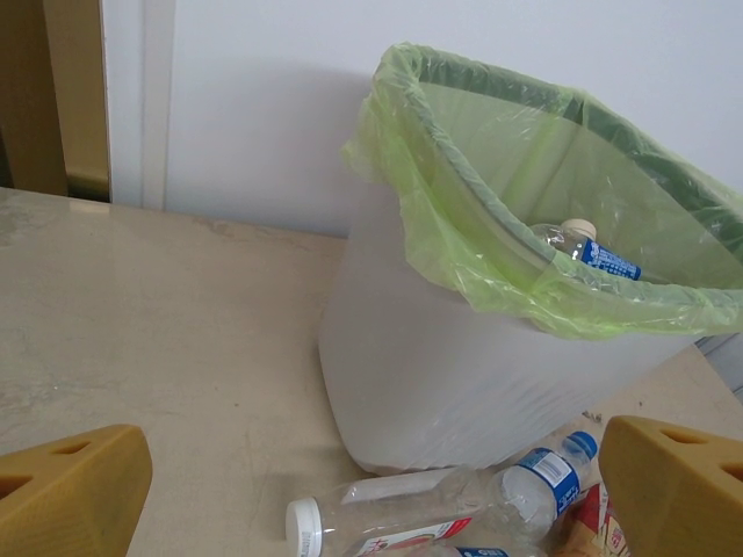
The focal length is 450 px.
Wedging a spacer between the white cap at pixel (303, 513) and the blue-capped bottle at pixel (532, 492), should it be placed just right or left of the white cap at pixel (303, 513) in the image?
right

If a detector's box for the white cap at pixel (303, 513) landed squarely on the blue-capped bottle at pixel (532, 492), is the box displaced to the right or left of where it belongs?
right

